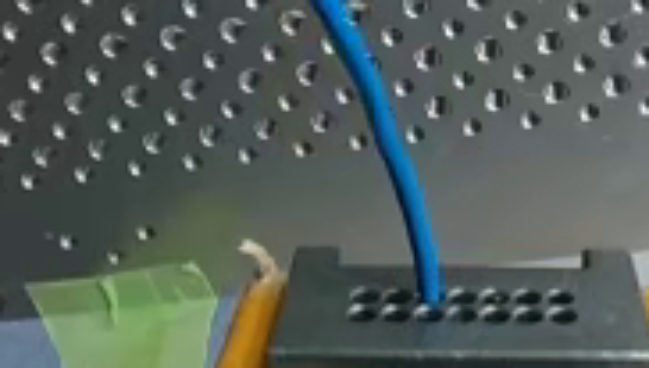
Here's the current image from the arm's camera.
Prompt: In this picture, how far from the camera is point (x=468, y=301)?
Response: 12.0 cm

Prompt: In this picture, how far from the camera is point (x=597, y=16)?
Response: 33.2 cm

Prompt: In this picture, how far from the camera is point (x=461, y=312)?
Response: 11.9 cm

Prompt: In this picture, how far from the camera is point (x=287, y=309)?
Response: 12.1 cm

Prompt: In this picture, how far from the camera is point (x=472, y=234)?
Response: 39.7 cm

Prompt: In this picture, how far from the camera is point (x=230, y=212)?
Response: 40.3 cm

